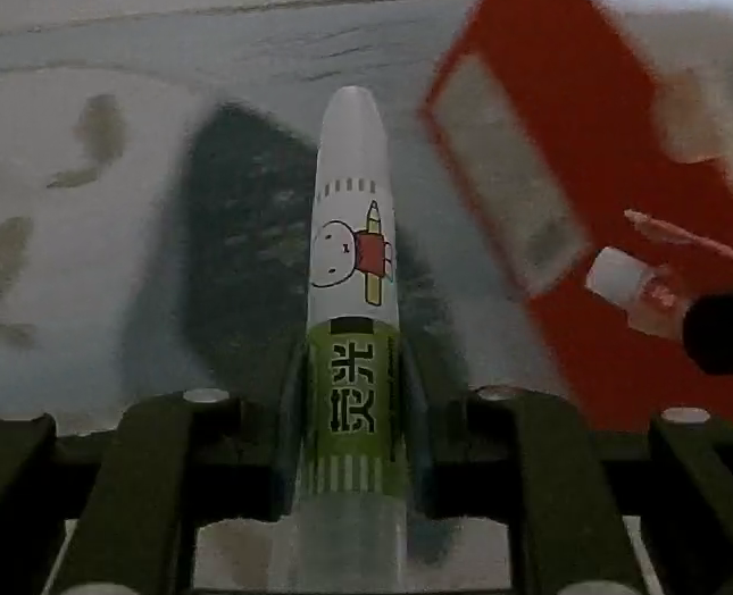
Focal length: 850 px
does the point at (x=689, y=183) sit closer to the lens than the point at (x=66, y=1) does
Yes or no?
Answer: yes
What is the depth value of the point at (x=101, y=111)?
Answer: ~12.1 inches
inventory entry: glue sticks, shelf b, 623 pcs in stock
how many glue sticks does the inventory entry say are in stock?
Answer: the entry lists 623 pcs in stock.
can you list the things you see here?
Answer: a white and green tube, black gripper fingers, a red box-like object, a small white-capped item, a pink stick
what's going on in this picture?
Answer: a dark gripper is holding a white and green pen-like tube with a cartoon character on it, over a pale patterned surface with a red object off to the right.
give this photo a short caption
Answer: cartoon-printed tube held in a gripper
In terms of distance from the camera, by what margin does the red box near (x=500, y=122) exceed the point at (x=6, y=459)?
Answer: ~9.5 inches
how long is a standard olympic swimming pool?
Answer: 50 metres
